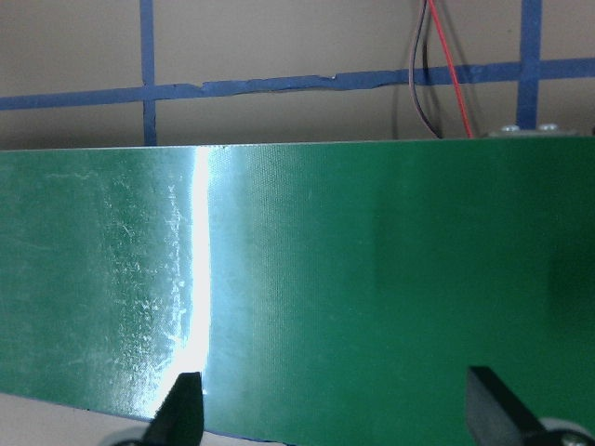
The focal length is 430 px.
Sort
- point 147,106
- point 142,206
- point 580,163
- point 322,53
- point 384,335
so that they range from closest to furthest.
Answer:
point 580,163
point 384,335
point 142,206
point 322,53
point 147,106

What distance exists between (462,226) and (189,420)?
0.130 m

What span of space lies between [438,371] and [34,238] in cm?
23.3

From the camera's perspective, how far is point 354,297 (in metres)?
0.202

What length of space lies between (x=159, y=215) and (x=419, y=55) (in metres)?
0.169

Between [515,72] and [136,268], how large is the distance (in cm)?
23.0

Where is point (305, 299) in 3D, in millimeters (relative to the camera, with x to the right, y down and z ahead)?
(2, 38, 209)

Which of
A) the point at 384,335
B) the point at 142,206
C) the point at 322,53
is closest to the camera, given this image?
the point at 384,335

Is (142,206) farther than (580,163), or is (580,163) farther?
(142,206)

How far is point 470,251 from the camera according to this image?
0.185 meters

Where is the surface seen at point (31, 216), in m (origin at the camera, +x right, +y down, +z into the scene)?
(-0.158, -0.004, 0.251)

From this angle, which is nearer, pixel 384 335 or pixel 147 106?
pixel 384 335

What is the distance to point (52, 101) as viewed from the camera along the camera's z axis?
1.045 ft

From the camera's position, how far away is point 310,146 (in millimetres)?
199

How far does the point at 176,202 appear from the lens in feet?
0.733

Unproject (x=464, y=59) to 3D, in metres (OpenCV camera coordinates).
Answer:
(0.090, -0.090, 0.237)

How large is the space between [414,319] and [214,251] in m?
0.103

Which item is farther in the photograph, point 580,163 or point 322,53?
point 322,53

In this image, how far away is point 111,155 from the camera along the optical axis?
0.231m

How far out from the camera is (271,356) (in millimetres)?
217

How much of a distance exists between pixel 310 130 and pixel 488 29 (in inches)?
4.42

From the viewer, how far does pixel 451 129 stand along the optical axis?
242 millimetres

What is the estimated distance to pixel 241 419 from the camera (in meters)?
0.223
